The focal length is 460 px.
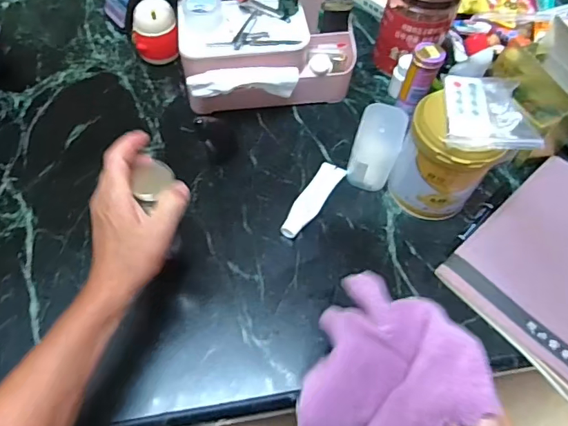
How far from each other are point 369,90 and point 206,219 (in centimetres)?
33.0

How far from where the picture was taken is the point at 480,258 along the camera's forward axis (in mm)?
577

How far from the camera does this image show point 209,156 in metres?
0.641

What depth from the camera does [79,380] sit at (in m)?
0.370

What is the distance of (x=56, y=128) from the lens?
2.106ft

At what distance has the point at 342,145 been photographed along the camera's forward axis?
661 millimetres

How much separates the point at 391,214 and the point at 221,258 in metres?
0.227

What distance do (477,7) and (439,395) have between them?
624 mm

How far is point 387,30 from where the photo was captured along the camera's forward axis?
0.677 metres

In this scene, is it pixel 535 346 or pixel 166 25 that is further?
pixel 166 25

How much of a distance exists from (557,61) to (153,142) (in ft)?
1.774

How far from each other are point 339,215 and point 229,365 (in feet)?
0.751

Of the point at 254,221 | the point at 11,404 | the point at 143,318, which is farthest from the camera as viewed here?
the point at 254,221

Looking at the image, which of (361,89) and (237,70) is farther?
(361,89)

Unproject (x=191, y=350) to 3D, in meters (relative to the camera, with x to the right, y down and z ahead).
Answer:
(-0.106, 0.150, 0.521)

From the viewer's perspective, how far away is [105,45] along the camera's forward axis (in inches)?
29.02

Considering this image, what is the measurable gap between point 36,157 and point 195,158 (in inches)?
9.04

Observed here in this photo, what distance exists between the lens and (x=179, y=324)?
1.752 feet

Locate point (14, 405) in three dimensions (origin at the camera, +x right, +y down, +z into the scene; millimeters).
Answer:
(-201, 141, 336)

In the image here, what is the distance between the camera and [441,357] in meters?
0.369

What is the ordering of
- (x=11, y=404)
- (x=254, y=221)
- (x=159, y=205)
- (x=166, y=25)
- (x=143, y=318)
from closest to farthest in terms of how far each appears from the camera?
(x=11, y=404), (x=159, y=205), (x=143, y=318), (x=254, y=221), (x=166, y=25)

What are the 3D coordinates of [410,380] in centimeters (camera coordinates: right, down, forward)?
(9.3, 12.4, 37.8)

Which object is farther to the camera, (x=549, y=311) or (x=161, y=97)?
(x=161, y=97)
